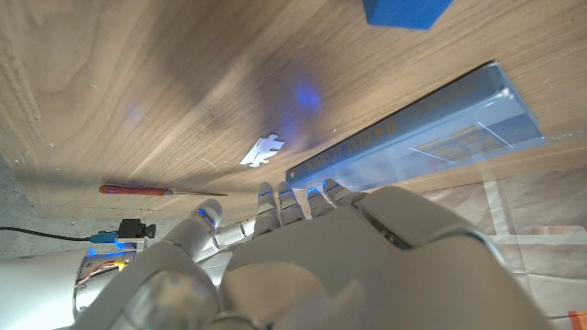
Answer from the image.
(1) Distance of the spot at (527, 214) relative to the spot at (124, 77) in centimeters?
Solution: 68.4
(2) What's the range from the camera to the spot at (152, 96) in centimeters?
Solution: 14.4
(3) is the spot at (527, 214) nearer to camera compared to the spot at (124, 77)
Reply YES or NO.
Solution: NO.
